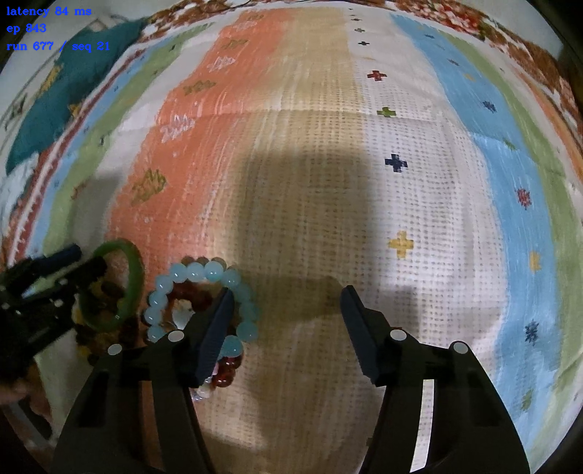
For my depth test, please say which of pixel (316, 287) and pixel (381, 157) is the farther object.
pixel (381, 157)
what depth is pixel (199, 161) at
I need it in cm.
~15.6 centimeters
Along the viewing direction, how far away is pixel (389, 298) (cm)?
~11.1 centimeters
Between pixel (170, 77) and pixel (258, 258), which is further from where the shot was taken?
pixel (170, 77)
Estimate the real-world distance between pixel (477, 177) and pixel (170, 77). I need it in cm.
~37.7 centimeters
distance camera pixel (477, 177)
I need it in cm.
~12.3 centimeters
